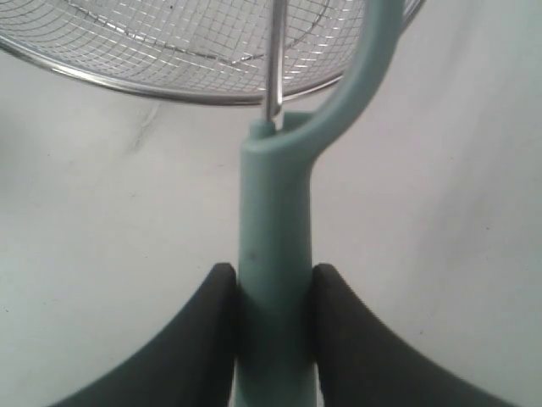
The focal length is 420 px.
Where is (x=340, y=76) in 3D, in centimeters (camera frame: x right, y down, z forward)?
(3.2, -5.0, 19.4)

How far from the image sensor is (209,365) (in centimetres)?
8.0

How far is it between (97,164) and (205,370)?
0.680 ft

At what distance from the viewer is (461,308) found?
0.800ft

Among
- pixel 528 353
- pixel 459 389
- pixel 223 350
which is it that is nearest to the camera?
pixel 459 389

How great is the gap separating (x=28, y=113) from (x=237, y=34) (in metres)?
0.137

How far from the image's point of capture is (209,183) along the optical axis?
0.253 metres

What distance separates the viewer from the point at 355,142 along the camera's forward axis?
25.5 centimetres

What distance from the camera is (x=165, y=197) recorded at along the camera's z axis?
25.3 centimetres

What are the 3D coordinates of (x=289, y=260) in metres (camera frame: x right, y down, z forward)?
(0.005, 0.019, 0.107)

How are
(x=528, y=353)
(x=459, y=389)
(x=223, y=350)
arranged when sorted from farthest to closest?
(x=528, y=353), (x=223, y=350), (x=459, y=389)

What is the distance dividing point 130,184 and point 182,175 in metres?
0.032

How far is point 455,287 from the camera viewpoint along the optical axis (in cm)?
24.5

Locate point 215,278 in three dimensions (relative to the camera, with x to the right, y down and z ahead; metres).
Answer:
(-0.014, 0.024, 0.108)

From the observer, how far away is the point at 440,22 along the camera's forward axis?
0.851 feet

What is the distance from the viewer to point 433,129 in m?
0.254

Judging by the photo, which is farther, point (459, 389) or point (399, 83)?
point (399, 83)

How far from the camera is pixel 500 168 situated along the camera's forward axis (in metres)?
0.251

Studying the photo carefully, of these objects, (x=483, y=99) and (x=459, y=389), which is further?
(x=483, y=99)

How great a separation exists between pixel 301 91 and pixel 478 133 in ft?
0.413

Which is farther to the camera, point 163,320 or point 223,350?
point 163,320

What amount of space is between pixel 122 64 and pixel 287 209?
19.7 centimetres

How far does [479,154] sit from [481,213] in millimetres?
35
